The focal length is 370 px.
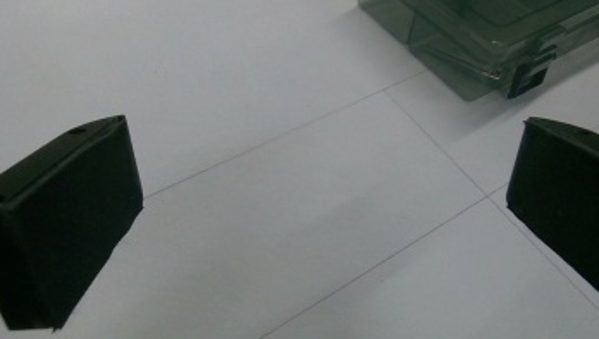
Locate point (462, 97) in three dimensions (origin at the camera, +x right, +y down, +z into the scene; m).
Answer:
(0.107, -0.048, 0.244)

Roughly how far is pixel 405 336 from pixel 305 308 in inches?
1.81

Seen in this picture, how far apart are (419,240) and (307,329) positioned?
72 mm

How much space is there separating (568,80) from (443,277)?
6.98 inches

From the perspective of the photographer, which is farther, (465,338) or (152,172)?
(152,172)

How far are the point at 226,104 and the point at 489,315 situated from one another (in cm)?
18.7

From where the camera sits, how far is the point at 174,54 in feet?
0.875

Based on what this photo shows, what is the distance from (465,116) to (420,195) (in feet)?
0.226

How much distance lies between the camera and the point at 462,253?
0.188 metres

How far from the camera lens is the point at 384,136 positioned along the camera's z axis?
227 millimetres

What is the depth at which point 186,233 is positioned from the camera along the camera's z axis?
0.634 ft

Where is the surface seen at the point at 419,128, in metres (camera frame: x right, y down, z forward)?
(0.074, -0.026, 0.231)

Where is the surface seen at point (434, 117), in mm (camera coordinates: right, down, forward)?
(85, -33, 235)

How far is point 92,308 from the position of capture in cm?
17.3

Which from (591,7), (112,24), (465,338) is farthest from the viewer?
(112,24)

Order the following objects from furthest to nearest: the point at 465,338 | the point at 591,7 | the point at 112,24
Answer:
the point at 112,24 → the point at 591,7 → the point at 465,338

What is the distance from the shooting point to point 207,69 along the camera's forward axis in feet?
0.847

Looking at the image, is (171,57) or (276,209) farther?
(171,57)

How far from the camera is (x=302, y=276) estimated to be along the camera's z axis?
182mm

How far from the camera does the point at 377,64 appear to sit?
26.1 cm

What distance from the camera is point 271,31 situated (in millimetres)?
281

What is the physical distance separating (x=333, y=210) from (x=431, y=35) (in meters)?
0.137
